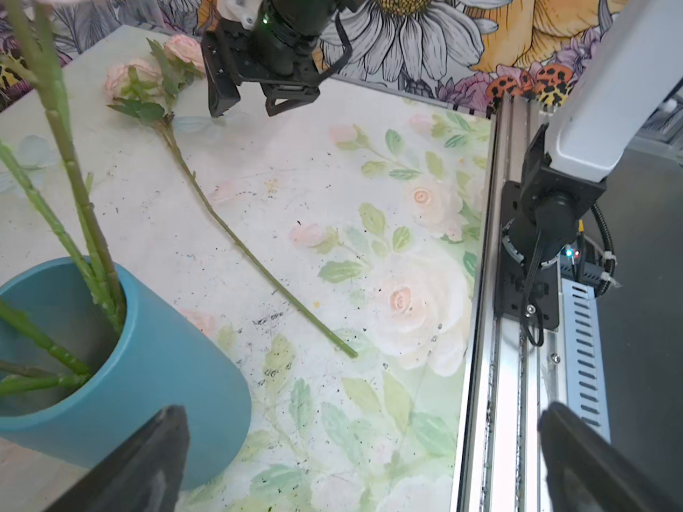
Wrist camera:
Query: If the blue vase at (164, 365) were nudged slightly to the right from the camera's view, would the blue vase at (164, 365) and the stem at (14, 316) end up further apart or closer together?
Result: further apart
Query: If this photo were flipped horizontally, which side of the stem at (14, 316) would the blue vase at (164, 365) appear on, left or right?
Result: left
